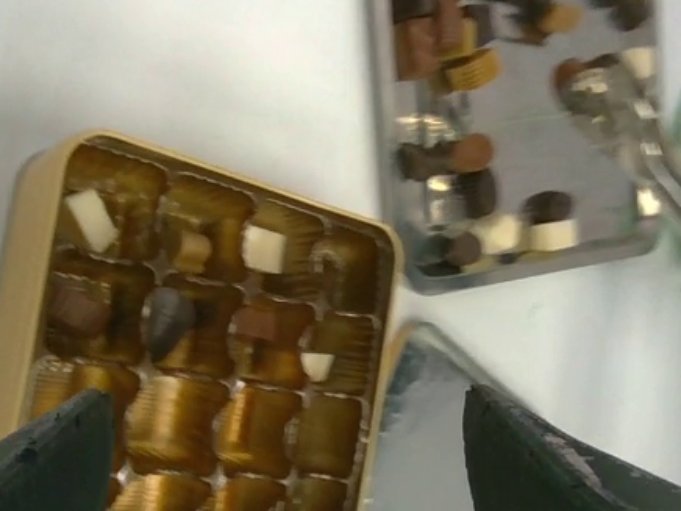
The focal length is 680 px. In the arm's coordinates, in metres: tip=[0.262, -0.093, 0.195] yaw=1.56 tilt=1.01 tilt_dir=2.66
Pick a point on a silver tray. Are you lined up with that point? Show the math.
Silver tray: pixel (549, 158)
Going straight down, the gripper lands at: (59, 349)
Gap right in the picture ~ 0.384 m
Gap up in the picture ~ 0.125 m
Picture right, in the arm's axes = (cos(yaw), sin(yaw)) = (cos(1.56), sin(1.56)) = (0.011, 1.000)
Picture up, in the arm's axes = (-sin(yaw), cos(yaw)) = (-1.000, 0.011)
Move = gap right * picture right + gap up * picture up = 0.384 * (0.011, 1.000) + 0.125 * (-1.000, 0.011) = (-0.121, 0.385) m
Goal = tip + move = (0.262, -0.093) + (-0.121, 0.385) = (0.141, 0.292) m
Distance to move = sqrt((-0.121)**2 + 0.385**2) = 0.404 m
Lined up (within 0.02 m)? 0.404 >= 0.02, so no
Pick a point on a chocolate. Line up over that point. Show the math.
Chocolate: pixel (171, 311)
Going straight down, the gripper lands at: (59, 349)
Gap right in the picture ~ 0.044 m
Gap up in the picture ~ 0.015 m
Picture right, in the arm's axes = (cos(yaw), sin(yaw)) = (cos(1.56), sin(1.56)) = (0.011, 1.000)
Picture up, in the arm's axes = (-sin(yaw), cos(yaw)) = (-1.000, 0.011)
Move = gap right * picture right + gap up * picture up = 0.044 * (0.011, 1.000) + 0.015 * (-1.000, 0.011) = (-0.015, 0.044) m
Goal = tip + move = (0.262, -0.093) + (-0.015, 0.044) = (0.247, -0.049) m
Distance to move = sqrt((-0.015)**2 + 0.044**2) = 0.046 m
Lined up to begin with (within 0.02 m)? 0.046 >= 0.02, so no
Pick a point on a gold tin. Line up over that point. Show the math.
Gold tin: pixel (241, 436)
Going straight down, the gripper lands at: (59, 349)
Gap right in the picture ~ 0.085 m
Gap up in the picture ~ -0.046 m
Picture right, in the arm's axes = (cos(yaw), sin(yaw)) = (cos(1.56), sin(1.56)) = (0.011, 1.000)
Picture up, in the arm's axes = (-sin(yaw), cos(yaw)) = (-1.000, 0.011)
Move = gap right * picture right + gap up * picture up = 0.085 * (0.011, 1.000) + (-0.046) * (-1.000, 0.011) = (0.047, 0.084) m
Goal = tip + move = (0.262, -0.093) + (0.047, 0.084) = (0.309, -0.009) m
Distance to move = sqrt(0.047**2 + 0.084**2) = 0.096 m
Lined up to begin with (within 0.02 m)? 0.096 >= 0.02, so no
